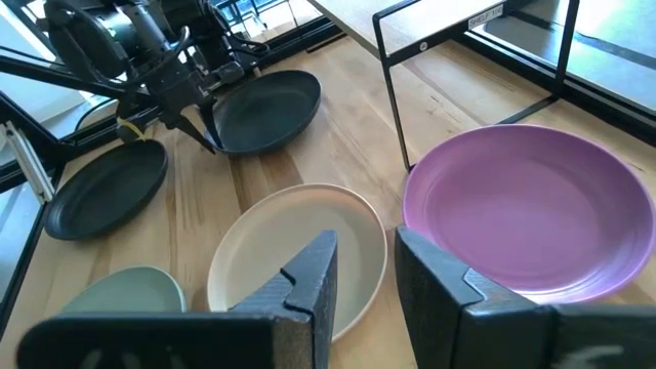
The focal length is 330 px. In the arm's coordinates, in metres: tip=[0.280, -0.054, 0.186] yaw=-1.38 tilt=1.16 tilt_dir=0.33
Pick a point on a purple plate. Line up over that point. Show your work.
Purple plate: at (525, 200)
Where the gripper would land: below the image
Error right in the image ≈ 0.122 m
Error up in the image ≈ 0.150 m
Image right, in the arm's axes = (cos(yaw), sin(yaw)) = (cos(-1.38), sin(-1.38)) = (0.190, -0.982)
Image up, in the arm's axes = (-sin(yaw), cos(yaw)) = (0.982, 0.190)
Move = error right · image right + error up · image up = 0.122 · (0.190, -0.982) + 0.150 · (0.982, 0.190) = (0.170, -0.091) m
Goal = tip + move = (0.280, -0.054) + (0.170, -0.091) = (0.450, -0.145) m
Length of the move = √(0.170² + (-0.091)²) = 0.193 m
Lined up to begin with (within 0.02 m)? 0.193 ≥ 0.02, so no
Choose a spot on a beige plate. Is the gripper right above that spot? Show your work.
Beige plate: at (305, 209)
Where the gripper would land: below the image
Error right in the image ≈ -0.103 m
Error up in the image ≈ 0.190 m
Image right, in the arm's axes = (cos(yaw), sin(yaw)) = (cos(-1.38), sin(-1.38)) = (0.190, -0.982)
Image up, in the arm's axes = (-sin(yaw), cos(yaw)) = (0.982, 0.190)
Move = error right · image right + error up · image up = -0.103 · (0.190, -0.982) + 0.190 · (0.982, 0.190) = (0.167, 0.137) m
Goal = tip + move = (0.280, -0.054) + (0.167, 0.137) = (0.447, 0.083) m
Length of the move = √(0.167² + 0.137²) = 0.216 m
Lined up (within 0.02 m)? 0.216 ≥ 0.02, so no
